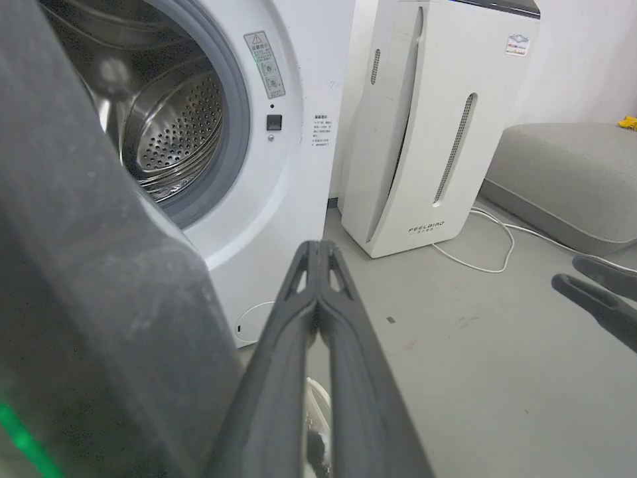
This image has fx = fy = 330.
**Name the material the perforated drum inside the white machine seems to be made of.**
Metal, likely stainless steel

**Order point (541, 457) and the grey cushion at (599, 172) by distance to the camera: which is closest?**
Point (541, 457) is nearer the lens.

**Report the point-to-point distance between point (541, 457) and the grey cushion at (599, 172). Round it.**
The distance is about 0.80 m.

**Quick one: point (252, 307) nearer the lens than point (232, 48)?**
No

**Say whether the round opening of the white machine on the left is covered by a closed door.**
No, it's open

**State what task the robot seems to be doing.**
Possibly loading or unloading laundry

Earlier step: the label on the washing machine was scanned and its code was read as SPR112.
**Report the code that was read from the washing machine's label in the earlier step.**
SPR112

